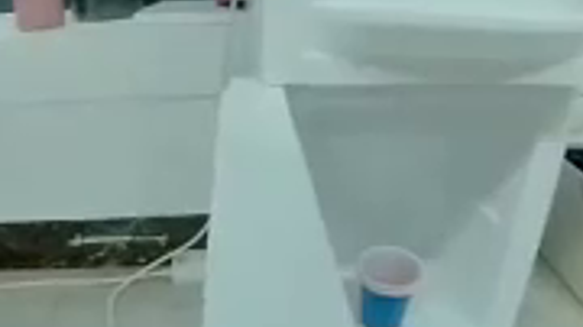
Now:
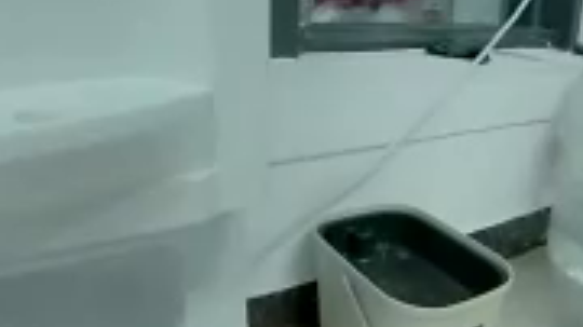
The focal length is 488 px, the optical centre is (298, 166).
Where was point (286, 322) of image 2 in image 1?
hidden
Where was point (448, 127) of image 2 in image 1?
out of view
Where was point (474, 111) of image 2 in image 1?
out of view
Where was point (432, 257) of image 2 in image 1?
out of view
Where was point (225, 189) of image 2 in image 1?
out of view
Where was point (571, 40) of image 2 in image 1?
out of view
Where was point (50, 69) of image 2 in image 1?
out of view
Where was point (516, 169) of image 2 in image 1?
out of view
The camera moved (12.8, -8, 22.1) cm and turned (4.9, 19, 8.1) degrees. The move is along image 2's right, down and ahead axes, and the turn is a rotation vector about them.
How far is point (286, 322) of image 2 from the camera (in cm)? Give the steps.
In image 1: hidden, so can't triangulate
Depth ≈ 68.1 cm
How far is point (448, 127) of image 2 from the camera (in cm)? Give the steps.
In image 1: out of view, so can't triangulate
Depth ≈ 73.9 cm
